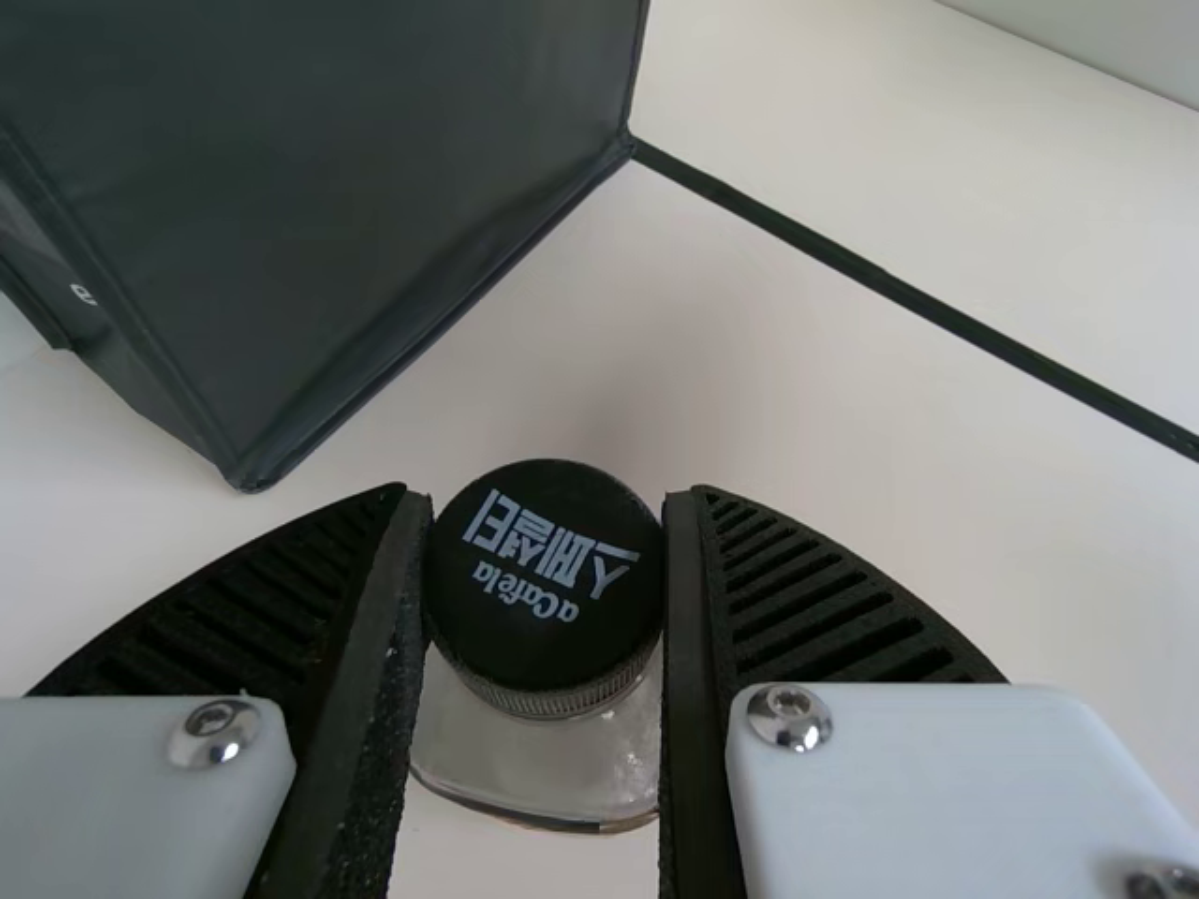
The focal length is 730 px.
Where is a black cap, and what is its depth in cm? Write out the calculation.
Pixel: (544, 560)
Edge pixels: (543, 461), (543, 716)
Size in the image = 716 - 461 = 255 px
Physical size ≈ 4.0 cm
Depth = focal length × physical size / size in the image = 730 × 4.0 / 255 = 11.5 cm
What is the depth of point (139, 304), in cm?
21.9
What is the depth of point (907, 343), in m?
0.371
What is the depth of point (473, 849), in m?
0.245
